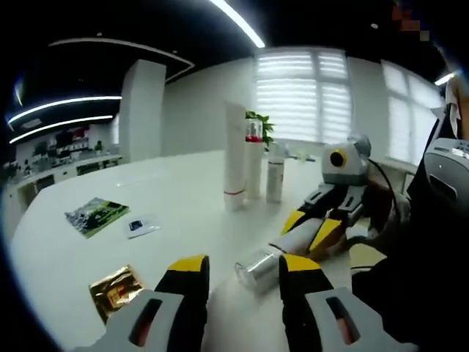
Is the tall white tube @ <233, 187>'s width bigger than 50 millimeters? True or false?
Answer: False.
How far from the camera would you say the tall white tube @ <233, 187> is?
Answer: About 10.6 inches.
